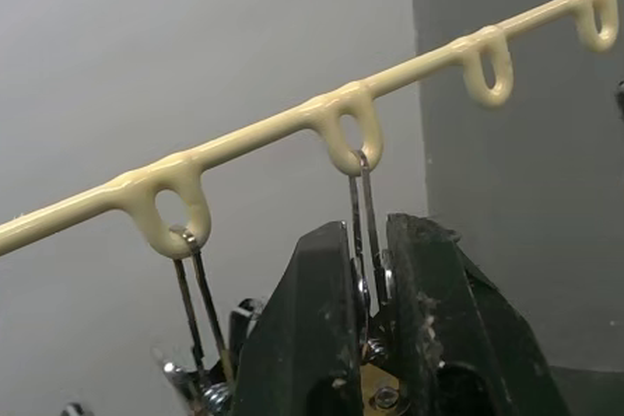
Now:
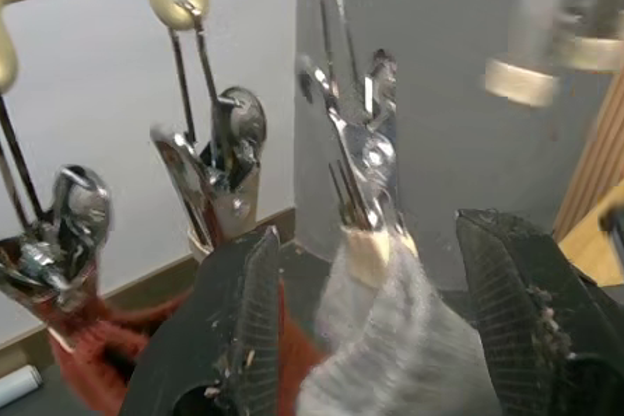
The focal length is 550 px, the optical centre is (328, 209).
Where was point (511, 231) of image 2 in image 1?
on the gripper
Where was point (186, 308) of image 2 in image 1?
on the gripper
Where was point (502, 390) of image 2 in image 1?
on the gripper
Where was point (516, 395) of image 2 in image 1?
on the gripper
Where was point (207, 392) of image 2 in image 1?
on the gripper
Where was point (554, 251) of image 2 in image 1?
on the gripper
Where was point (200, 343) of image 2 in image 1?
on the gripper
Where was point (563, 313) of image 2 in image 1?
on the gripper
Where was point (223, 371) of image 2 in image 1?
on the gripper
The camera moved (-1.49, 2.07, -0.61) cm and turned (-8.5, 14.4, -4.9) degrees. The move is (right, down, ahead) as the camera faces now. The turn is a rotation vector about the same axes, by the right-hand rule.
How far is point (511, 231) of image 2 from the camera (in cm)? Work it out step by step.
In image 1: it moves with the camera, so can't triangulate
Depth by eye ≈ 8.9 cm
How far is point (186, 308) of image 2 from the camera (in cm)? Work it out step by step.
In image 1: it moves with the camera, so can't triangulate
Depth by eye ≈ 7.7 cm
